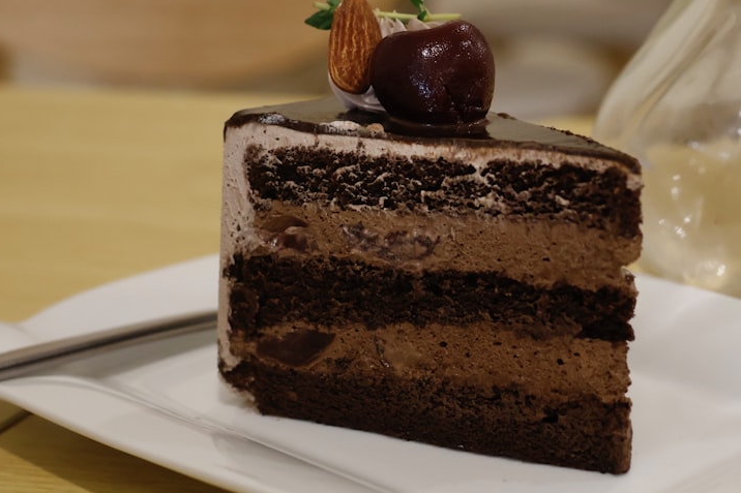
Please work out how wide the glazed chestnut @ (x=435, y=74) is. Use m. 0.027 meters
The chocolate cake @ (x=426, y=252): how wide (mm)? 89 millimeters
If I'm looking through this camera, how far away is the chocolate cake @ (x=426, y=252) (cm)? 37.7 centimeters
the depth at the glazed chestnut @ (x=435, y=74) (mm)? 374 millimeters
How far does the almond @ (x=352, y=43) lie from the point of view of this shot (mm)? 387 millimeters
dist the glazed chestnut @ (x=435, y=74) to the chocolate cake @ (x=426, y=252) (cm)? 3.8 centimeters
